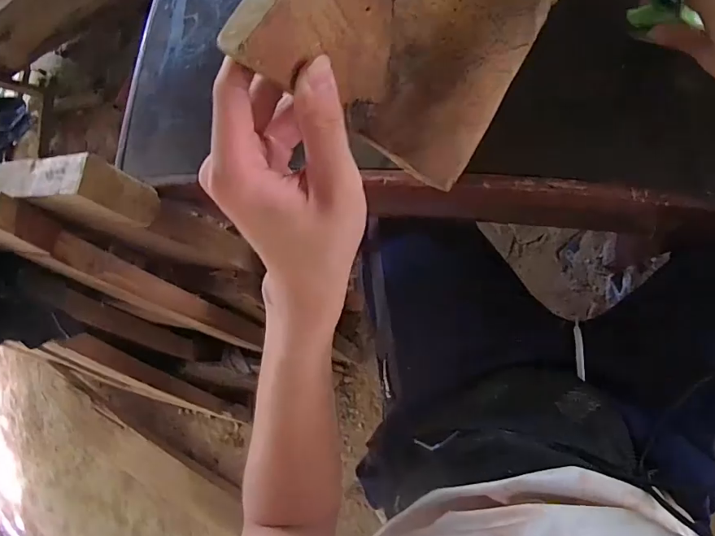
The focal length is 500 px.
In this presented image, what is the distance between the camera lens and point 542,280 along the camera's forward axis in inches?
40.69

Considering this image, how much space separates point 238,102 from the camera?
0.219 m

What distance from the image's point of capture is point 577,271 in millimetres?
1010

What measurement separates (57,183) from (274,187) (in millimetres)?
282

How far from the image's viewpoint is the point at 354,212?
25.4 centimetres

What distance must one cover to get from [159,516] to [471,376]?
1.280m

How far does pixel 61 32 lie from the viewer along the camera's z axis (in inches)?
46.17

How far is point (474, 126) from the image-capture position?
0.361 metres

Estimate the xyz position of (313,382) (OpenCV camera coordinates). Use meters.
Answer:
(-0.029, 0.073, 0.317)

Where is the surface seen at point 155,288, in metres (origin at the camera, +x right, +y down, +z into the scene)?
(-0.276, 0.023, 0.643)

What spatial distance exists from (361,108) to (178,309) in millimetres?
498

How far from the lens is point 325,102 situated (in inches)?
8.81

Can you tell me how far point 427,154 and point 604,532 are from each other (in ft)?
0.999

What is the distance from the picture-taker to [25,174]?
415 mm

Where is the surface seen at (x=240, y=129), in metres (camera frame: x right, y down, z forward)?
(-0.055, -0.065, 0.222)

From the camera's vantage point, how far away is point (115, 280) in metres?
0.576
